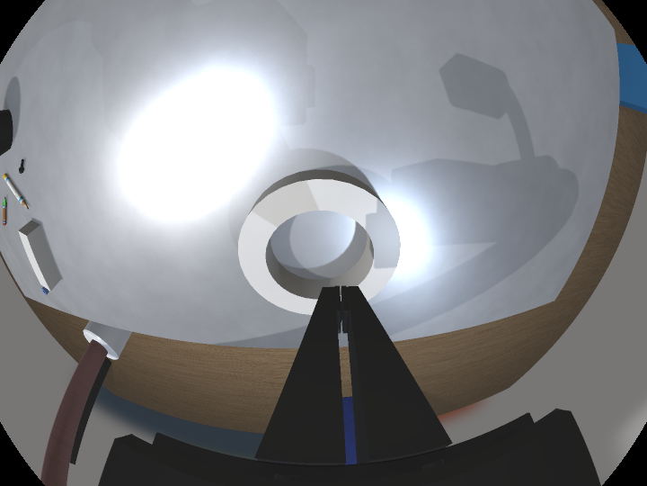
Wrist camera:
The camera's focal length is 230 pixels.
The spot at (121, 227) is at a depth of 16 cm.
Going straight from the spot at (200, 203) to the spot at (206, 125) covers 6 cm.
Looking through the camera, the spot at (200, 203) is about 16 cm away.
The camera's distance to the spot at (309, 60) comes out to 11 cm.
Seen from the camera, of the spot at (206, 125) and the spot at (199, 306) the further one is the spot at (199, 306).
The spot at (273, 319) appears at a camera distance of 23 cm.
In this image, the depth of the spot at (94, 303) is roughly 22 cm.
